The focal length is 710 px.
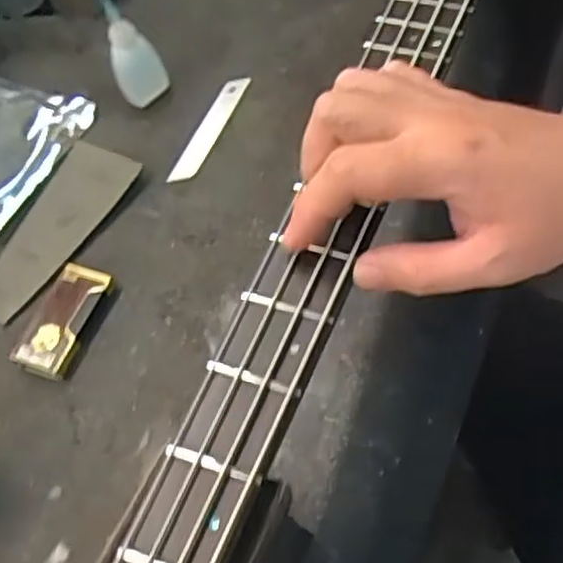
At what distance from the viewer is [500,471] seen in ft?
1.904

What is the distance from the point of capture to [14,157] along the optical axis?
53.7cm

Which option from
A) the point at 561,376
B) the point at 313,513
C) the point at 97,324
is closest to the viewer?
the point at 313,513

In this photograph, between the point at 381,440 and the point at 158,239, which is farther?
the point at 158,239

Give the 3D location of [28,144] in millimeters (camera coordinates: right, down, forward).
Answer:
(-183, -100, 541)

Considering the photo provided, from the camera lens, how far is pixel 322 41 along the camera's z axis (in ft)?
1.896

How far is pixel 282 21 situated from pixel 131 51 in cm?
12.8

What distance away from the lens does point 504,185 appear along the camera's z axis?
11.96 inches

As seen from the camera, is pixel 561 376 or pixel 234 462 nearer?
pixel 234 462

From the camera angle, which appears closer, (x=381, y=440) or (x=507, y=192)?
(x=507, y=192)

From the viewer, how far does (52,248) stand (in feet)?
1.617

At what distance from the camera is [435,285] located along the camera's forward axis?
32.4 centimetres

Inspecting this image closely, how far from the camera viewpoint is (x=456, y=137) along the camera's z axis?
1.004 ft

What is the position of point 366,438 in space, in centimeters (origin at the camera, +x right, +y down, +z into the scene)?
(4.8, 8.8, 39.5)

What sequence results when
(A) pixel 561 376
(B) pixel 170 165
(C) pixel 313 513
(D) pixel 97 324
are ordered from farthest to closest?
(A) pixel 561 376, (B) pixel 170 165, (D) pixel 97 324, (C) pixel 313 513

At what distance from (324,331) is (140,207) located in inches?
8.92

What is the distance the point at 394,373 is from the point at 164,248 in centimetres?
17.6

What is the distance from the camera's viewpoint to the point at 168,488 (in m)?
0.293

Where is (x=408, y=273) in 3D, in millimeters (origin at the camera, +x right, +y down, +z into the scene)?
(59, -4, 326)

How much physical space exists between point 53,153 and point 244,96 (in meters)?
0.144

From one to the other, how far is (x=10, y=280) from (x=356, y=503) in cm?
27.1

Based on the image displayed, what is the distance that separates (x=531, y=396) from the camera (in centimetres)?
57.4

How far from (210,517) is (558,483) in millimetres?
392
